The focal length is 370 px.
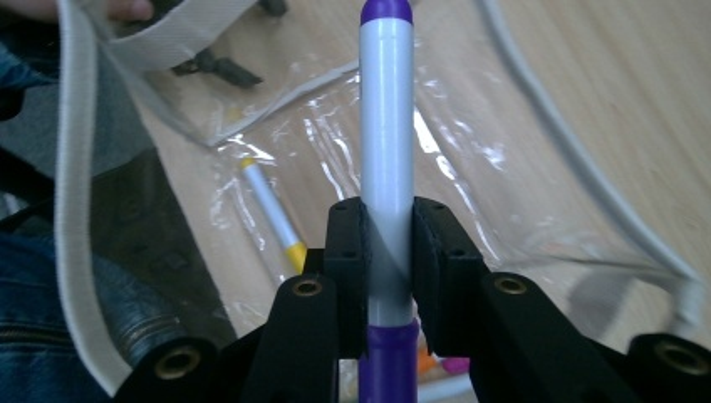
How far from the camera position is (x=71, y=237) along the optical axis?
0.421 feet

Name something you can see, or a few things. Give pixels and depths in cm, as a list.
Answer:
- purple marker (386, 151): 10.2 cm

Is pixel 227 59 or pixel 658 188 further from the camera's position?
pixel 658 188

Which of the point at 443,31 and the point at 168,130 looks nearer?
the point at 168,130

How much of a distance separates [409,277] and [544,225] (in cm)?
28.2

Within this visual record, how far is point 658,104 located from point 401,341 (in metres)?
0.41

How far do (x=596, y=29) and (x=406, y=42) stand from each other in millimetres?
380

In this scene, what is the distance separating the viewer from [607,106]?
0.36m

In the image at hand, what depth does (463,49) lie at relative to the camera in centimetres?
36.4

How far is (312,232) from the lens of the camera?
1.070 feet

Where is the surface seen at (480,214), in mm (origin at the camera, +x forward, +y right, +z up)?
(337, 116, -12)

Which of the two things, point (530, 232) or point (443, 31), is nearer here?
point (530, 232)

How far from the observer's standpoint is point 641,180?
0.35 metres

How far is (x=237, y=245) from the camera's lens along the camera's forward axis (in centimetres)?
32.1

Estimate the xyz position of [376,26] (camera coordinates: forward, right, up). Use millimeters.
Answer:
(102, 6, 49)

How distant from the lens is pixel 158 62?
7.12 inches

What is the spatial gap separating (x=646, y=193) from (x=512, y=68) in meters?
0.18

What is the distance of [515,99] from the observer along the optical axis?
357mm
